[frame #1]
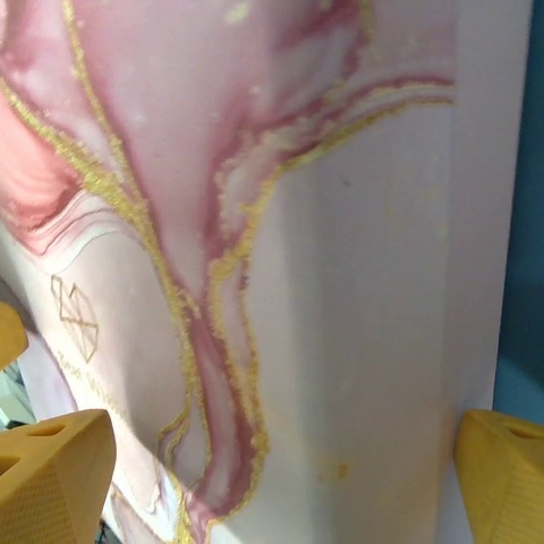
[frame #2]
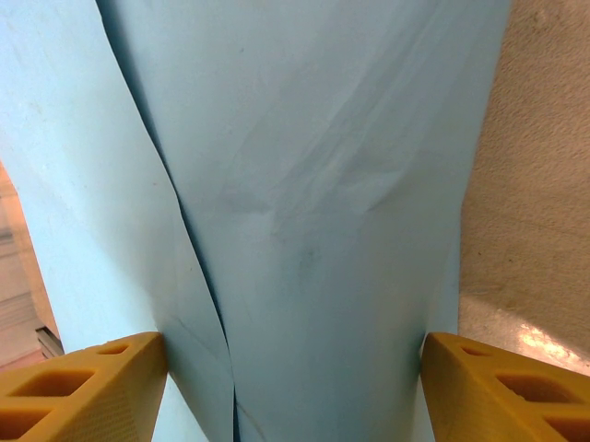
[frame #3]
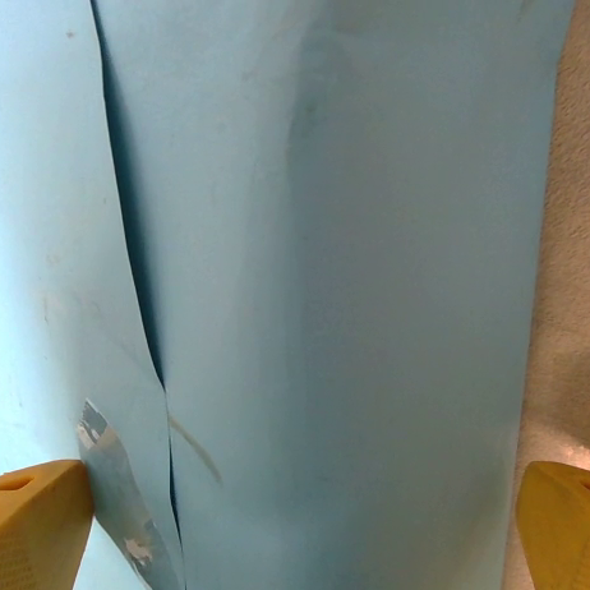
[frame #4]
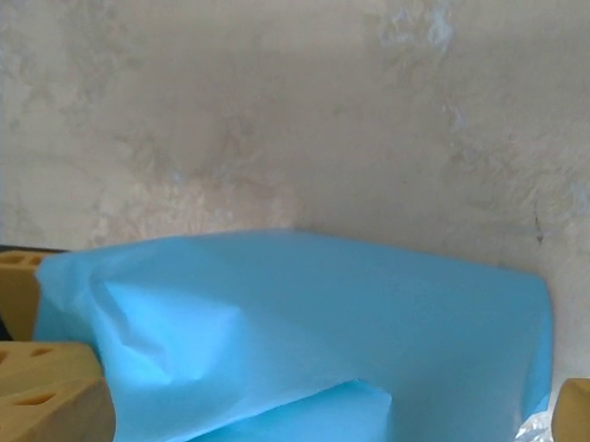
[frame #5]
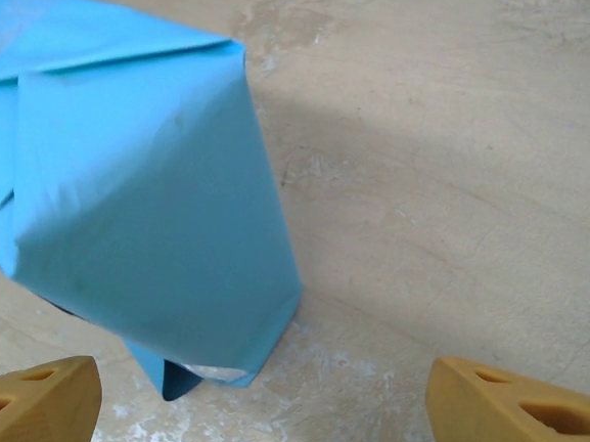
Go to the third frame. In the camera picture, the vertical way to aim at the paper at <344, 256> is up.
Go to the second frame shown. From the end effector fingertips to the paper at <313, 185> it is 44 mm.
